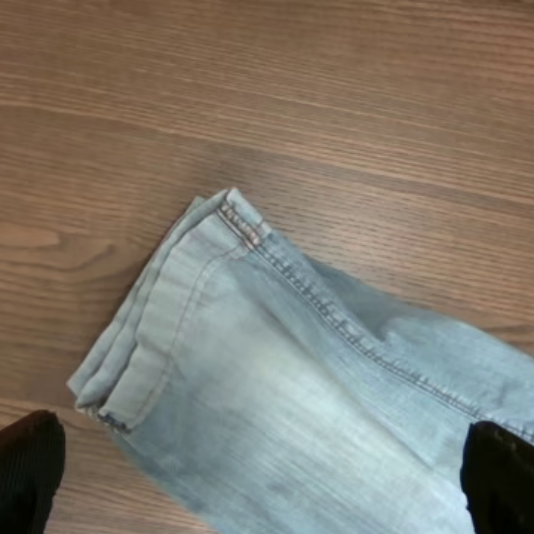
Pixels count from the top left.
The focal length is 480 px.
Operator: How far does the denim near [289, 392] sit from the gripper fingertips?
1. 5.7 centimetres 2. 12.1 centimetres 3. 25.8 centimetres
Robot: 3
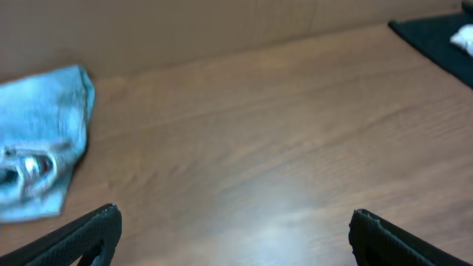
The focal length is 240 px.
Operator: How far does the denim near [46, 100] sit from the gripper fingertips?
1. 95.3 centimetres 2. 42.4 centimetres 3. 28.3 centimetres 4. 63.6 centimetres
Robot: 2
